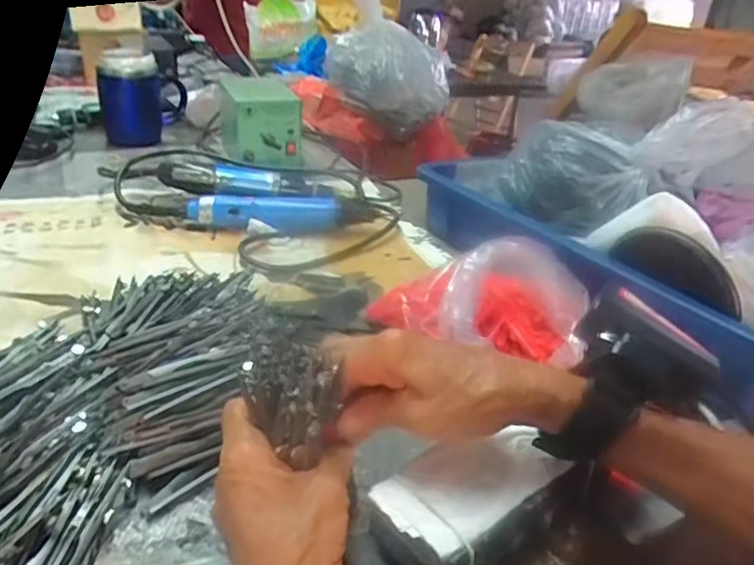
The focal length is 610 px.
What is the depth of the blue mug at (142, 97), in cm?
90.6
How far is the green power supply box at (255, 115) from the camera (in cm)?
86.8
